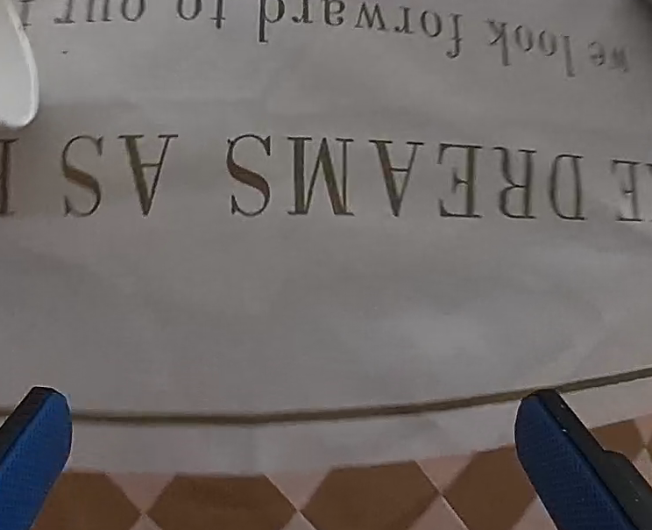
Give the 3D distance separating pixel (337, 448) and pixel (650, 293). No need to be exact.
17 cm
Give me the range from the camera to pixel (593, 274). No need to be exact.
23 cm
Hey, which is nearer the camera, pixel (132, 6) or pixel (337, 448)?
Pixel (132, 6)
